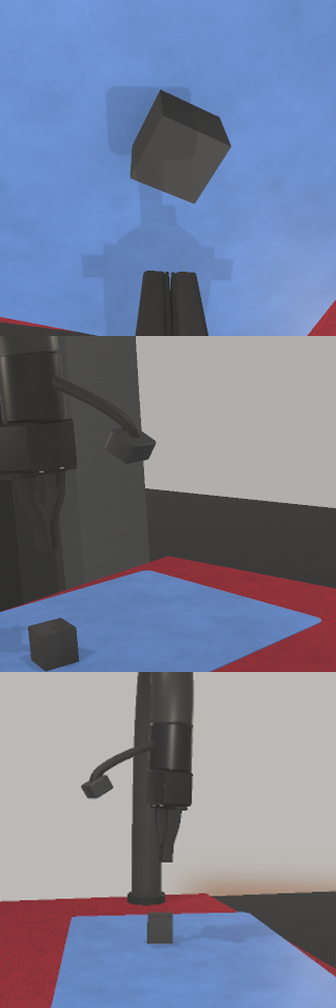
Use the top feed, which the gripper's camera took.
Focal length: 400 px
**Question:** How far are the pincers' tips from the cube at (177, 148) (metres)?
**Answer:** 0.095 metres

